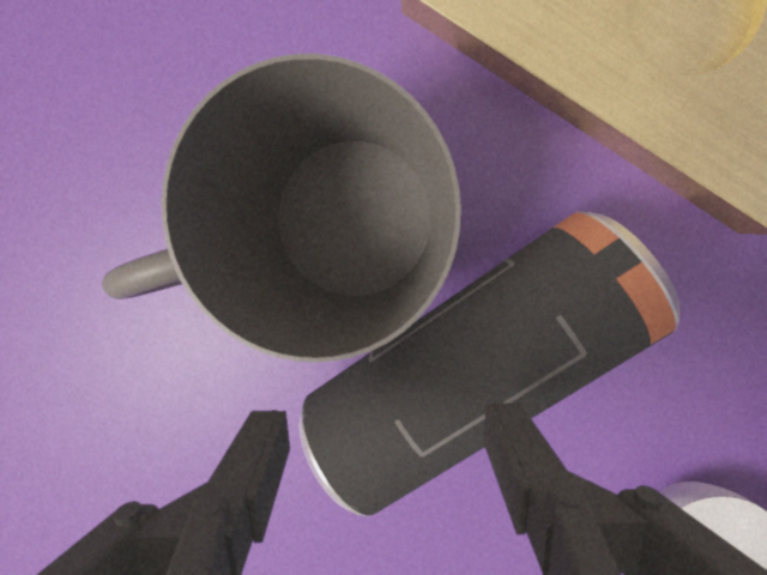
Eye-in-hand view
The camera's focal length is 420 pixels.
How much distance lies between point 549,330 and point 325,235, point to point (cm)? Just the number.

10

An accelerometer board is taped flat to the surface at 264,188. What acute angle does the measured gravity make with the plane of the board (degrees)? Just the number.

5

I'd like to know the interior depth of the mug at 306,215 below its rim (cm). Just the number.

8

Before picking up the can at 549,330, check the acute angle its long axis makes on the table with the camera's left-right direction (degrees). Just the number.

36

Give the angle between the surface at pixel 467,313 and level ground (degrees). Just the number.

56

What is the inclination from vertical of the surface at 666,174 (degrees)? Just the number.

0

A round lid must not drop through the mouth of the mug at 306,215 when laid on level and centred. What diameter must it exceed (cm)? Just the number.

7

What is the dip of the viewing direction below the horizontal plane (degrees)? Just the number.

81

